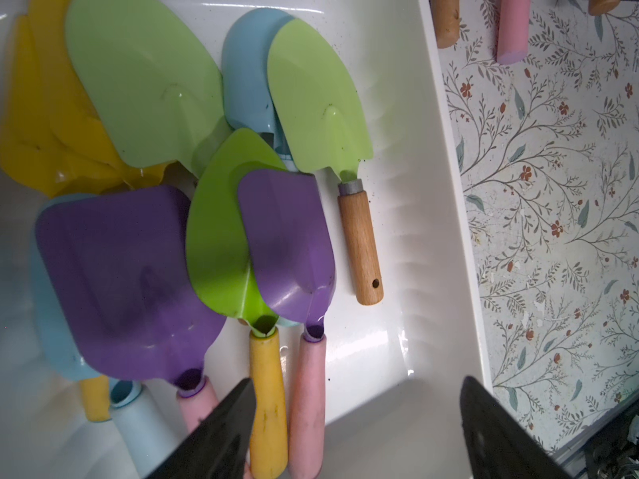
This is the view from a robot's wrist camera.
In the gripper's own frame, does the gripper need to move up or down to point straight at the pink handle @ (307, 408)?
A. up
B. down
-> B
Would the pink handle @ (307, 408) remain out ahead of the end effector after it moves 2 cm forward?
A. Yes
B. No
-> A
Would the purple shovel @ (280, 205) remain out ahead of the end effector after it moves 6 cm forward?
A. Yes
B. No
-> A
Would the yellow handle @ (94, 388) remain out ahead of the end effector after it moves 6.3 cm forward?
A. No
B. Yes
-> A
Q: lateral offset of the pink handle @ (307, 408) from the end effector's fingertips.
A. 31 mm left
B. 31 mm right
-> A
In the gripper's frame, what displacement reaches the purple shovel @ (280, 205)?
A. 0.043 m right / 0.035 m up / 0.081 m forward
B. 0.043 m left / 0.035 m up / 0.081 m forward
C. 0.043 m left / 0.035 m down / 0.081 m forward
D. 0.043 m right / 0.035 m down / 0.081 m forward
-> B
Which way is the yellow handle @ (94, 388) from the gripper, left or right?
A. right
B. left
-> B
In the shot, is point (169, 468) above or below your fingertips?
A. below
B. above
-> A
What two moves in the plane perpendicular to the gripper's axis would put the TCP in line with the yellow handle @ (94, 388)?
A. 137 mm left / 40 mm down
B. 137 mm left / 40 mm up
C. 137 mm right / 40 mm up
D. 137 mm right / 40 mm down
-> A
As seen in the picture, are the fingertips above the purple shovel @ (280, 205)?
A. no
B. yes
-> A
